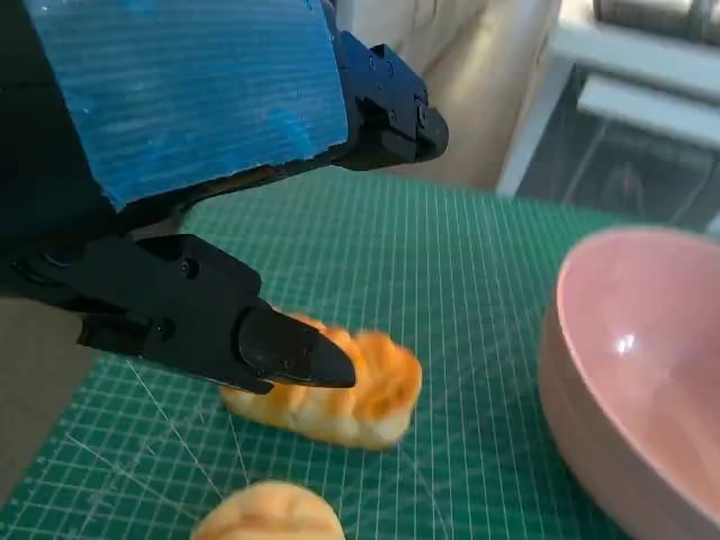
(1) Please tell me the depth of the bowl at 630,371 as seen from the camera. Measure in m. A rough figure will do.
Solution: 0.30m or so.
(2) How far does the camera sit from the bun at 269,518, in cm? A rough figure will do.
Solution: About 18cm.
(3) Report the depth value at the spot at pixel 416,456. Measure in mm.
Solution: Its depth is about 248mm.
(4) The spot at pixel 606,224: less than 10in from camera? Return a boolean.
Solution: False
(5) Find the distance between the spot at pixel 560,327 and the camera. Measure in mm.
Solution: About 199mm.
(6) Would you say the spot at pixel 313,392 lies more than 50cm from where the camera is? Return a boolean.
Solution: False
